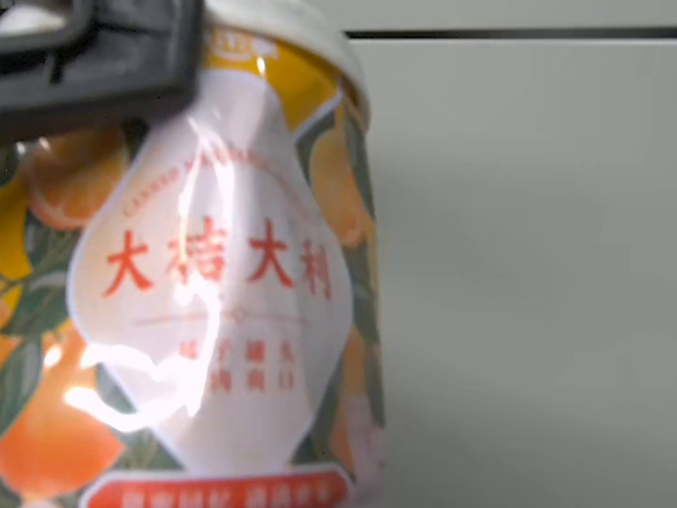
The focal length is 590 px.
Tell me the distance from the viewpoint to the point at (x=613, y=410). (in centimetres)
24.4 cm
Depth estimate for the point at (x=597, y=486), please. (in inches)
10.1 in
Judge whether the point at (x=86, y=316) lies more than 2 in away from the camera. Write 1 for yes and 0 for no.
1
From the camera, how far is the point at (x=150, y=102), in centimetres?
7.2 cm
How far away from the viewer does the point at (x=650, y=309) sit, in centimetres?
22.4 cm
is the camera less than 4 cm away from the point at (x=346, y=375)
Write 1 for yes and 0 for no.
0
